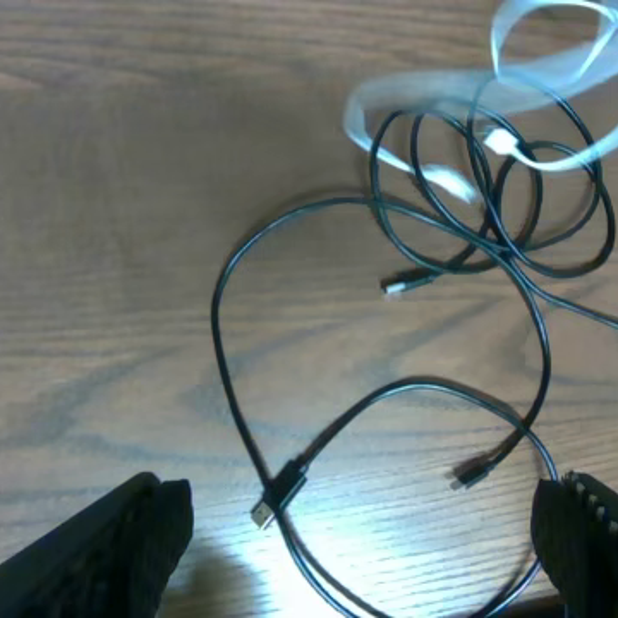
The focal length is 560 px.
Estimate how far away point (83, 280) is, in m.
0.35
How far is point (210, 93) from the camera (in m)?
0.38
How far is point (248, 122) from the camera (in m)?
0.38
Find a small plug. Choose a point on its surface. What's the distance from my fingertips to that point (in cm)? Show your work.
Where the fingertips would meet: at (358, 507), depth ≈ 9.5 cm
Small plug: at (285, 486), depth ≈ 34.6 cm
Forward = object depth − fingertip depth = 34.6 − 9.5 = 25.1 cm
Right of the fingertips ≈ -4.8 cm
Down from the fingertips ≈ 7.6 cm
Total distance = √(forward² + right² + down²) = √(25.1² + (-4.8)² + 7.6²) = 26.7 cm
